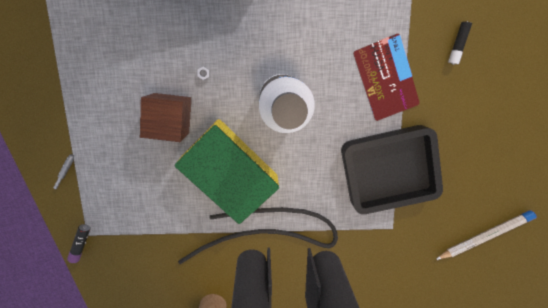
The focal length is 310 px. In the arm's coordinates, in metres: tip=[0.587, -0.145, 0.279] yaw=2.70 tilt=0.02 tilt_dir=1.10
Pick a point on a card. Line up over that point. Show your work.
Card: at (386, 77)
Spot straight below the gripper: (268, 117)
Error right in the picture ≈ 0.133 m
Error up in the picture ≈ 0.049 m
Picture right, in the arm's axes = (cos(yaw), sin(yaw)) = (cos(2.70), sin(2.70)) = (-0.904, 0.427)
Picture up, in the arm's axes = (-sin(yaw), cos(yaw)) = (-0.427, -0.904)
Move = error right · picture right + error up · picture up = 0.133 · (-0.904, 0.427) + 0.049 · (-0.427, -0.904) = (-0.141, 0.012) m
Target = tip + move = (0.587, -0.145) + (-0.141, 0.012) = (0.446, -0.133) m
Length of the move = √((-0.141)² + 0.012²) = 0.142 m
Lined up before the move (within 0.02 m)? 0.142 ≥ 0.02, so no
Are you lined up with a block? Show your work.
Block: at (165, 117)
Spot straight below the gripper: (268, 117)
Error right in the picture ≈ -0.108 m
Error up in the picture ≈ 0.006 m
Picture right, in the arm's axes = (cos(yaw), sin(yaw)) = (cos(2.70), sin(2.70)) = (-0.904, 0.427)
Picture up, in the arm's axes = (-sin(yaw), cos(yaw)) = (-0.427, -0.904)
Move = error right · picture right + error up · picture up = -0.108 · (-0.904, 0.427) + 0.006 · (-0.427, -0.904) = (0.095, -0.052) m
Target = tip + move = (0.587, -0.145) + (0.095, -0.052) = (0.682, -0.197) m
Length of the move = √(0.095² + (-0.052)²) = 0.108 m
Lined up (within 0.02 m)? 0.108 ≥ 0.02, so no
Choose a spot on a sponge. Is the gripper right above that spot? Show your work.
Sponge: at (228, 172)
Spot straight below the gripper: (268, 117)
Error right in the picture ≈ -0.044 m
Error up in the picture ≈ -0.055 m
Picture right, in the arm's axes = (cos(yaw), sin(yaw)) = (cos(2.70), sin(2.70)) = (-0.904, 0.427)
Picture up, in the arm's axes = (-sin(yaw), cos(yaw)) = (-0.427, -0.904)
Move = error right · picture right + error up · picture up = -0.044 · (-0.904, 0.427) + (-0.055) · (-0.427, -0.904) = (0.063, 0.031) m
Target = tip + move = (0.587, -0.145) + (0.063, 0.031) = (0.650, -0.114) m
Length of the move = √(0.063² + 0.031²) = 0.070 m
Lined up (within 0.02 m)? 0.070 ≥ 0.02, so no
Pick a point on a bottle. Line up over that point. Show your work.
Bottle: at (285, 104)
Spot straight below the gripper: (268, 117)
Error right in the picture ≈ 0.011 m
Error up in the picture ≈ 0.032 m
Picture right, in the arm's axes = (cos(yaw), sin(yaw)) = (cos(2.70), sin(2.70)) = (-0.904, 0.427)
Picture up, in the arm's axes = (-sin(yaw), cos(yaw)) = (-0.427, -0.904)
Move = error right · picture right + error up · picture up = 0.011 · (-0.904, 0.427) + 0.032 · (-0.427, -0.904) = (-0.024, -0.024) m
Target = tip + move = (0.587, -0.145) + (-0.024, -0.024) = (0.563, -0.169) m
Length of the move = √((-0.024)² + (-0.024)²) = 0.034 m
Lined up before the move (within 0.02 m)? 0.034 ≥ 0.02, so no
